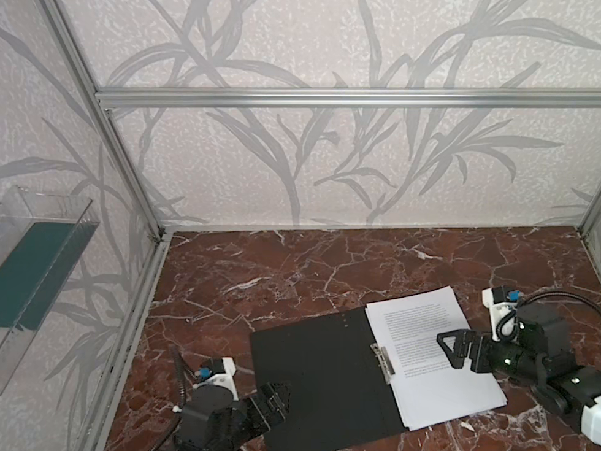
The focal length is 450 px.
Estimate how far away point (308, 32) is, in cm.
88.1
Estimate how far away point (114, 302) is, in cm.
108.5
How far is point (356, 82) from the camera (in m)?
0.96
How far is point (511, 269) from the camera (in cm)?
116.1
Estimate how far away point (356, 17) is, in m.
0.86
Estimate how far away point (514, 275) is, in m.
1.15
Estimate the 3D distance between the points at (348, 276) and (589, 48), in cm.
71.1
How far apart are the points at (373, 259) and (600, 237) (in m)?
0.63
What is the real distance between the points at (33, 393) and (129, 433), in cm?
18.4
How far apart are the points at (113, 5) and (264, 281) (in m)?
0.64
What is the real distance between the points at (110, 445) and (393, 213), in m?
0.85
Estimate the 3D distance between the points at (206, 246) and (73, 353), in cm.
40.5
